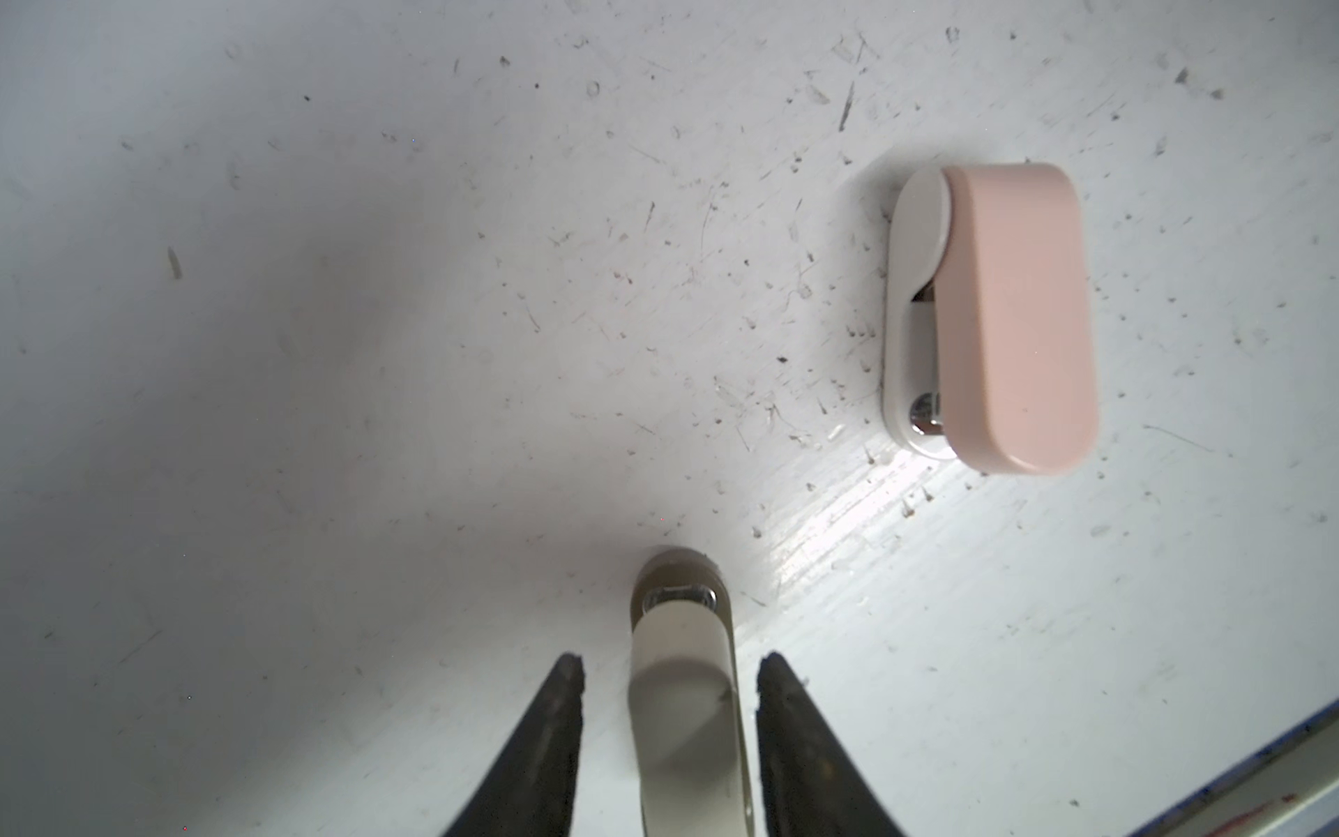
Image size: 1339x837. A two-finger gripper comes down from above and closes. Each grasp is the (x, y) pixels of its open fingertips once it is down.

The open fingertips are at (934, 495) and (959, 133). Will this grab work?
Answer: Yes

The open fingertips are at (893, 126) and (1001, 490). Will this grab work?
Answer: Yes

